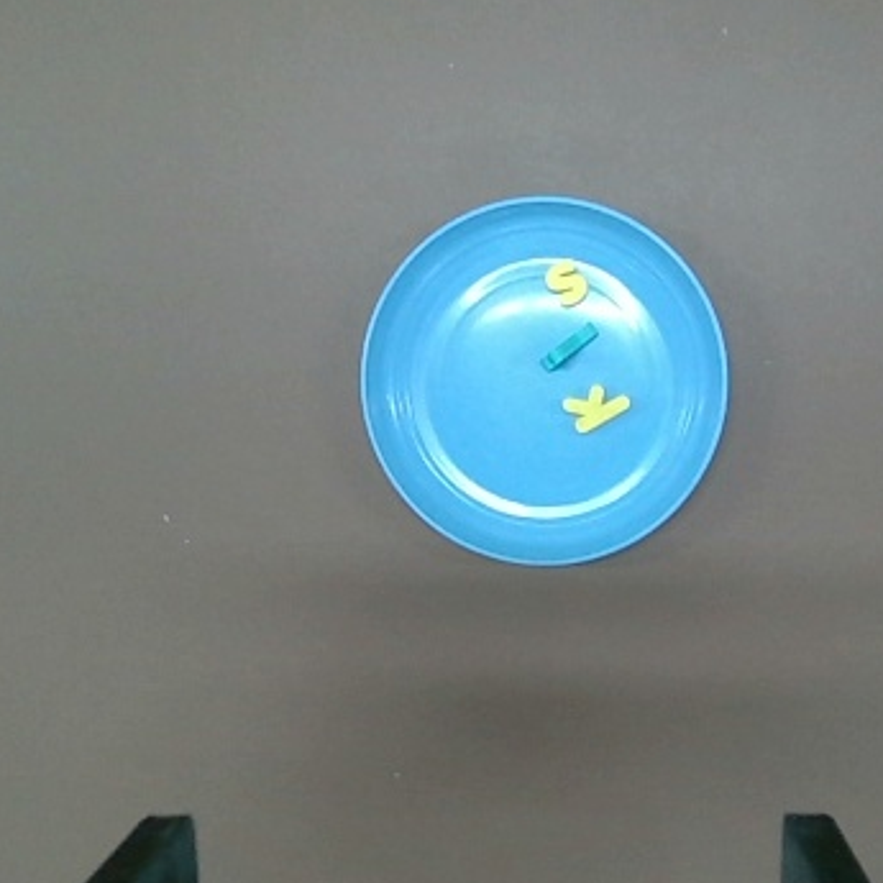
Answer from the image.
### Lateral offset, tool tip to the blue plate located at 472,461? Answer in m.
left by 0.037 m

### At what distance from the camera does the blue plate located at 472,461 appear? Answer in m.
0.556 m

### To center the gripper's aim on the blue plate located at 472,461, which vertical direction in the camera picture?
up

